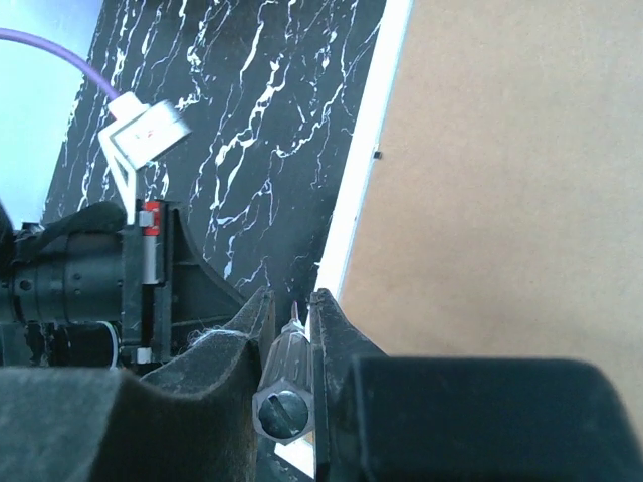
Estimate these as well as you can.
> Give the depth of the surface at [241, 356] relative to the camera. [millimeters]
Approx. 86 mm
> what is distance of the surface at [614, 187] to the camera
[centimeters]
Approx. 21.0 cm
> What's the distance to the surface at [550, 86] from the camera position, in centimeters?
Approx. 23.3 cm
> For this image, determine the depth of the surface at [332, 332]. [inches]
Approx. 3.9 in
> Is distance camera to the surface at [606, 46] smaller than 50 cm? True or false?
True
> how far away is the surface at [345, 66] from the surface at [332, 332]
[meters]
Approx. 0.290 m
